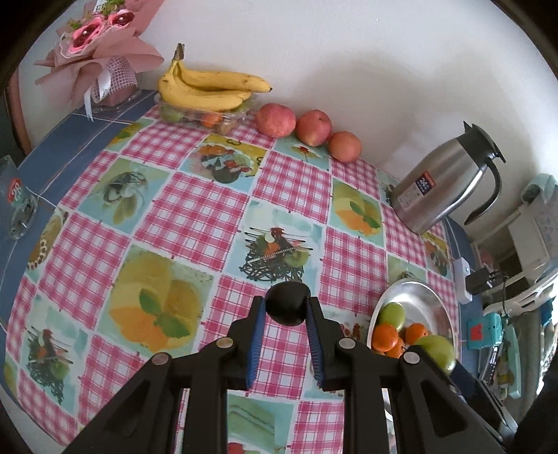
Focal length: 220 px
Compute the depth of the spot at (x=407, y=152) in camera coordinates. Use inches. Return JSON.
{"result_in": 16.8}

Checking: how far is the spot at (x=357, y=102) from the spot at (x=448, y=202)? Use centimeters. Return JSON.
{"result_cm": 27.8}

